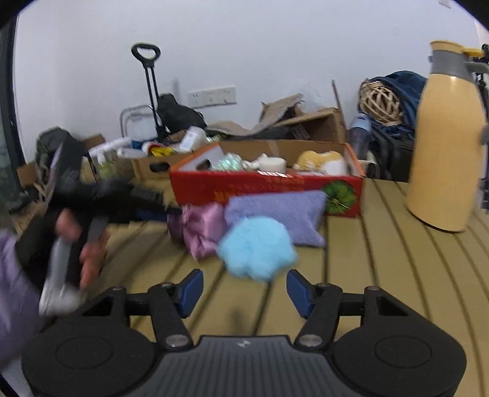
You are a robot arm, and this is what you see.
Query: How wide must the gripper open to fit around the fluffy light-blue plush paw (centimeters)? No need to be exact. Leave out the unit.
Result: 8
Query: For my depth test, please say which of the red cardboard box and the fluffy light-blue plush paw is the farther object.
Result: red cardboard box
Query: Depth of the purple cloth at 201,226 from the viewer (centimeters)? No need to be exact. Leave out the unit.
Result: 28
